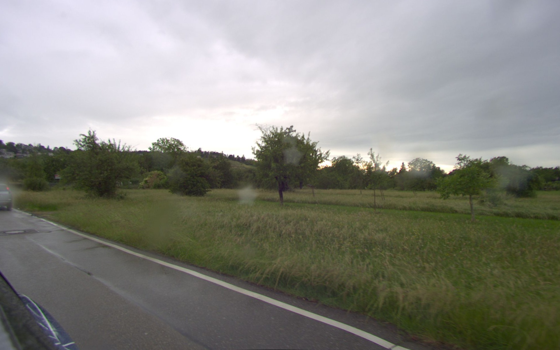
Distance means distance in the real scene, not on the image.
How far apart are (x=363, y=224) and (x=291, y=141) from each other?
1433 cm

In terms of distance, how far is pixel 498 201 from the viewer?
20228mm

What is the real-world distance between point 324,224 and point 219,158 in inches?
2383

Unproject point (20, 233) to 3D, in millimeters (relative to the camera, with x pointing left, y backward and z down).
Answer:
(8381, -9572, 1911)

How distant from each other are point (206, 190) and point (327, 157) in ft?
47.2

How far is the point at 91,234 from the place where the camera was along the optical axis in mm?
9387

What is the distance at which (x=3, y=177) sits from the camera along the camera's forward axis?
169 feet

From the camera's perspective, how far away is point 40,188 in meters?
35.3

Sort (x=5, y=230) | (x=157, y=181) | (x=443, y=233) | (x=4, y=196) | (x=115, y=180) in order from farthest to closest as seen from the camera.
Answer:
(x=157, y=181) > (x=115, y=180) > (x=4, y=196) > (x=5, y=230) > (x=443, y=233)

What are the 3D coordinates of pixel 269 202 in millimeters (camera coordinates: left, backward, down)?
(656, -29129, 2808)

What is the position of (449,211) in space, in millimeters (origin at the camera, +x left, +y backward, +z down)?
(-11481, -19193, 2405)

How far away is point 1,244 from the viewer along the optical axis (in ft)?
25.3

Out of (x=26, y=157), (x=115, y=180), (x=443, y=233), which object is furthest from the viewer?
(x=26, y=157)

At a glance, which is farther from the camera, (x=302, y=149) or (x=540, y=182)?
(x=540, y=182)

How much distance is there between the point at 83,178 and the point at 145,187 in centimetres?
3205

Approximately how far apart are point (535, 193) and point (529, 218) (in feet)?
84.7

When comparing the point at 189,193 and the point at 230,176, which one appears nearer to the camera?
the point at 189,193

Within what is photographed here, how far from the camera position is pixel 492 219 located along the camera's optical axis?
15588 mm

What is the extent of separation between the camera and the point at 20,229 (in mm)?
10324

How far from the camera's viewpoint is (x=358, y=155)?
58.4 feet

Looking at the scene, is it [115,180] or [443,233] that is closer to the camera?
[443,233]

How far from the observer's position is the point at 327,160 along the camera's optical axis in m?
22.0

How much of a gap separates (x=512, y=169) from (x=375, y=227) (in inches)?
1338
